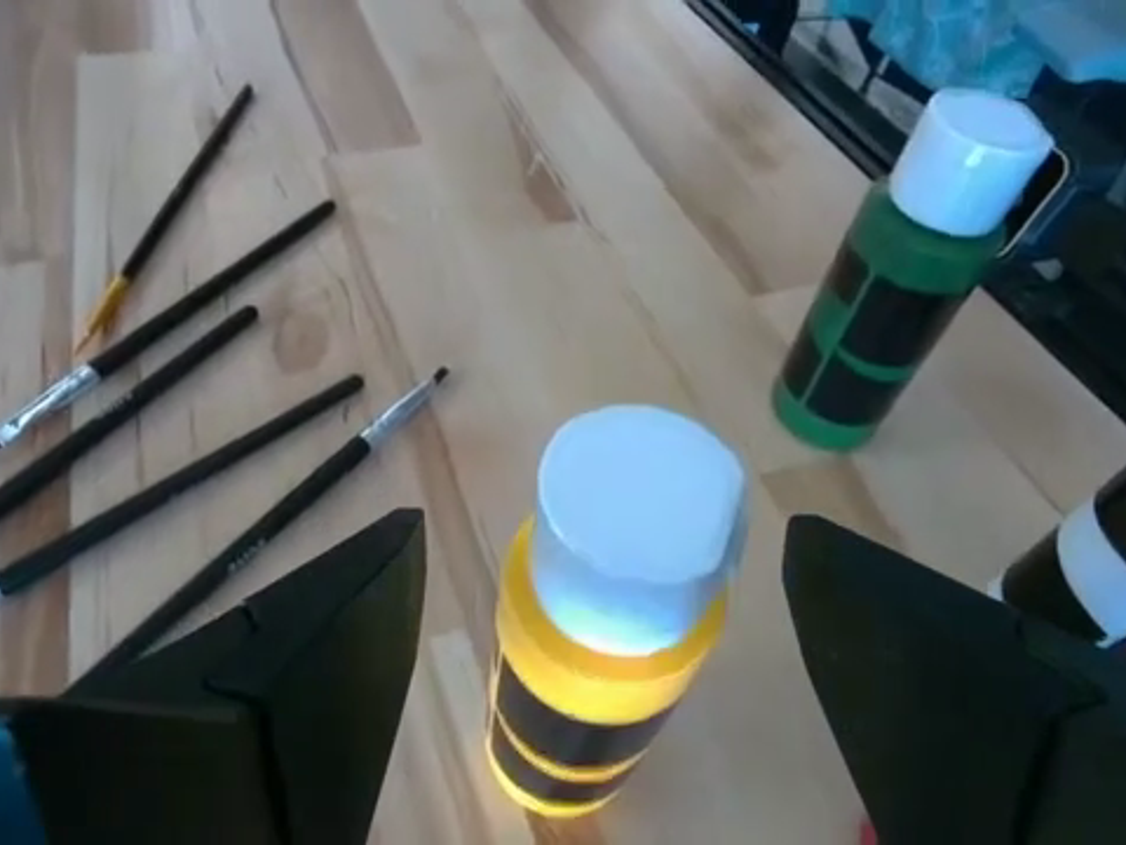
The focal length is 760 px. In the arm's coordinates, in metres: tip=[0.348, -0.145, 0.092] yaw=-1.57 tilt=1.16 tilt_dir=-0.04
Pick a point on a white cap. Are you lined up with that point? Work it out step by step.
White cap: pixel (622, 597)
Going straight down, the gripper lands at: (612, 561)
Gap right in the picture ≈ -0.001 m
Gap up in the picture ≈ -0.015 m
Picture right, in the arm's axes = (cos(yaw), sin(yaw)) = (cos(-1.57), sin(-1.57)) = (0.001, -1.000)
Picture up, in the arm's axes = (-sin(yaw), cos(yaw)) = (1.000, 0.001)
Move = gap right × picture right + gap up × picture up = -0.001 × (0.001, -1.000) + (-0.015) × (1.000, 0.001) = (-0.015, 0.001) m
Goal = tip + move = (0.348, -0.145) + (-0.015, 0.001) = (0.333, -0.144) m
Length of the move = √((-0.015)² + 0.001²) = 0.015 m
Lined up (within 0.02 m)? 0.015 < 0.02, so yes
